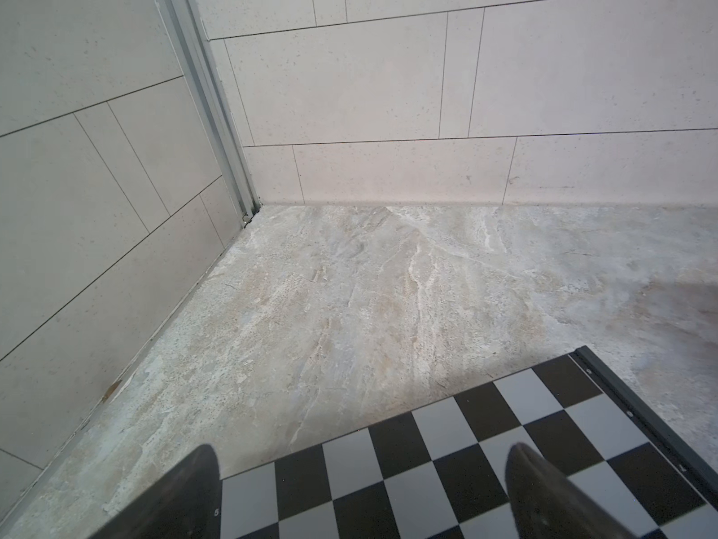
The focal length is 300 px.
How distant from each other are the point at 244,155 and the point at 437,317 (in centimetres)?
38.4

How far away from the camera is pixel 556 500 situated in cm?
6.9

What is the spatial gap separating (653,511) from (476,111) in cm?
37.2

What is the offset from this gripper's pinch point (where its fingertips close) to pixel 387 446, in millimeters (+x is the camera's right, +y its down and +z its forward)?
(13, 39, 69)

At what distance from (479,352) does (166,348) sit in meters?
0.279

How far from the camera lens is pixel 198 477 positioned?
0.080 meters

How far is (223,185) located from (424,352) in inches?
14.72

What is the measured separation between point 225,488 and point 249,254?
0.854 ft

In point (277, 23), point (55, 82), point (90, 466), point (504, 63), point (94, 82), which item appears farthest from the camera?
point (277, 23)

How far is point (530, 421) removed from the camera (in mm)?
158

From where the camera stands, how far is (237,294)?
32.8 centimetres

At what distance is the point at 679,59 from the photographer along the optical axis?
0.302 metres

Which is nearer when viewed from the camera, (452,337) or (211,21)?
(452,337)

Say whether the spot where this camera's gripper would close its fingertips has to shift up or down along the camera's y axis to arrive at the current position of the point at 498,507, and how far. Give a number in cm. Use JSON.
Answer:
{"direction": "down", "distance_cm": 4.9}

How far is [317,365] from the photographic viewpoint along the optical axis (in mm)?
249

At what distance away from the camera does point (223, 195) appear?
45.4cm

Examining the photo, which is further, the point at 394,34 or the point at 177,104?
the point at 177,104

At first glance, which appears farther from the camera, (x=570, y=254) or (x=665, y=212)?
(x=665, y=212)

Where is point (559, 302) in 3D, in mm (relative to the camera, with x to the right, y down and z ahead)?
(180, 28, 264)

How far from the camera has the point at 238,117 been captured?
447mm

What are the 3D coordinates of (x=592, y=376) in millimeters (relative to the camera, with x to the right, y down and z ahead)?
(138, 59, 172)

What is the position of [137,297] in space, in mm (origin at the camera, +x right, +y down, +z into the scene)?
(-243, 29, 338)

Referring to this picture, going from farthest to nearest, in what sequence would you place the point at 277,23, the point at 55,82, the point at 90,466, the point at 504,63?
the point at 277,23
the point at 504,63
the point at 55,82
the point at 90,466

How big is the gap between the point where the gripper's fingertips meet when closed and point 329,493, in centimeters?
8.2

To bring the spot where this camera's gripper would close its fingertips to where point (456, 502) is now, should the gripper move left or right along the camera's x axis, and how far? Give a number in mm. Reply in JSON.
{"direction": "right", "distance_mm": 43}

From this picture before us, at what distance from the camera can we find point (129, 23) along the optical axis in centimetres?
32.2

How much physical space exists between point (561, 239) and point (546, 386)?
215 mm
